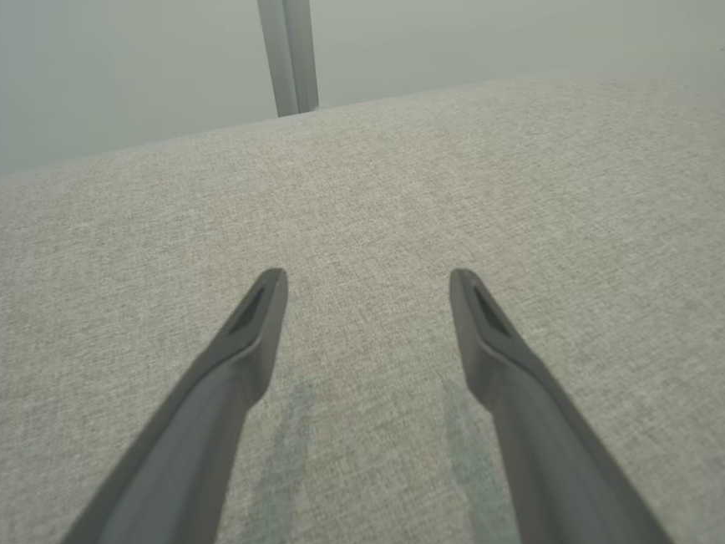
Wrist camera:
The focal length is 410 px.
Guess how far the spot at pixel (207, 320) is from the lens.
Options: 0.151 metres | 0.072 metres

0.151 metres

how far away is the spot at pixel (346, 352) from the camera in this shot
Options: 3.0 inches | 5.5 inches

5.5 inches

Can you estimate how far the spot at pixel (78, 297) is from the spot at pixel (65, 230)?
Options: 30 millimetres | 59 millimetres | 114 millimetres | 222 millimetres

59 millimetres

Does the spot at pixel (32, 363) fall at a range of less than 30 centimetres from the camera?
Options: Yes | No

Yes

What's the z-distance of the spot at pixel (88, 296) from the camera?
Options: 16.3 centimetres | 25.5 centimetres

16.3 centimetres

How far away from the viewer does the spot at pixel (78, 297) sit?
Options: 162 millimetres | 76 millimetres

162 millimetres

